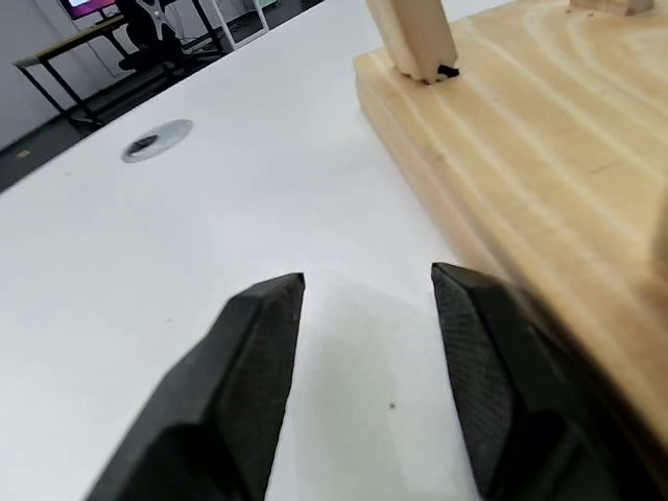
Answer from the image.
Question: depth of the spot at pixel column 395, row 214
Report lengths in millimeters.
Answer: 148

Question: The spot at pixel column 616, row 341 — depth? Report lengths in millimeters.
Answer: 67

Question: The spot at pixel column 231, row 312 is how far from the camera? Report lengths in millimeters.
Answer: 68

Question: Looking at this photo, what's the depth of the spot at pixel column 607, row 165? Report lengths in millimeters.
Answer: 101

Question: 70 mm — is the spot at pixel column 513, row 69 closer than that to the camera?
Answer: Nope.

